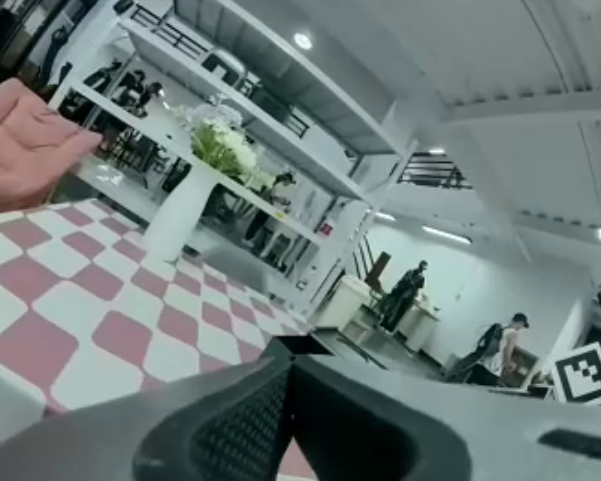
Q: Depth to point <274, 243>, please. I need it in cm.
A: 485.5 cm.
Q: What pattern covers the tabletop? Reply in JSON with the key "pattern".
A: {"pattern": "checkered"}
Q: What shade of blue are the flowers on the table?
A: They're white, not blue.
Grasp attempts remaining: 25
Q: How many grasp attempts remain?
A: 25 grasp attempts
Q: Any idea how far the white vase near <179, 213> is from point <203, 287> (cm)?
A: 17.4 cm.
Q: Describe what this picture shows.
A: A tilted wide-angle view from behind a dark gripper shows a table with a patterned covering and a vase of flowers, with people and metal structures in a large indoor space behind it.
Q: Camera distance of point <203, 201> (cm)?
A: 61.1 cm.
